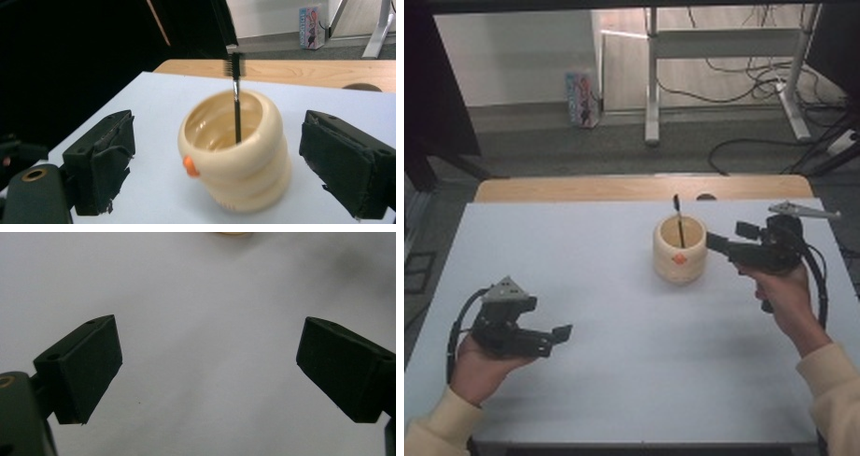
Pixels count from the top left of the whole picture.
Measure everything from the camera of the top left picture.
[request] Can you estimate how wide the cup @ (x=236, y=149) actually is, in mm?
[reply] 97 mm
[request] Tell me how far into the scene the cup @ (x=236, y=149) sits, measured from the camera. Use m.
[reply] 0.160 m
